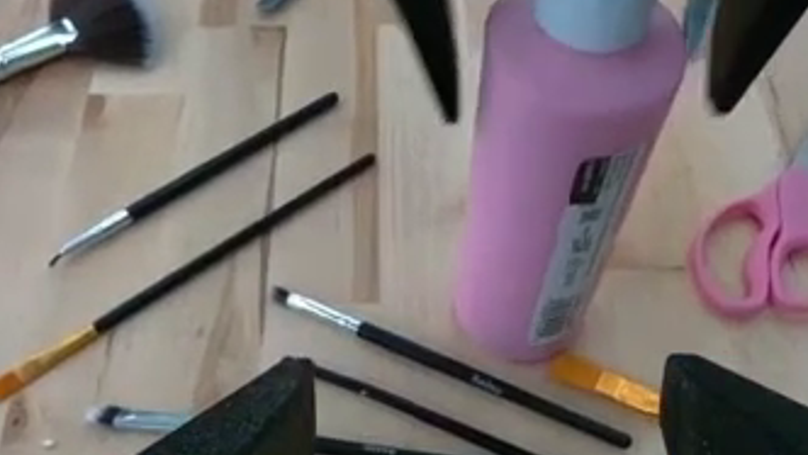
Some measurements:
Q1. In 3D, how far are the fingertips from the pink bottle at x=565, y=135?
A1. approx. 9.6 centimetres

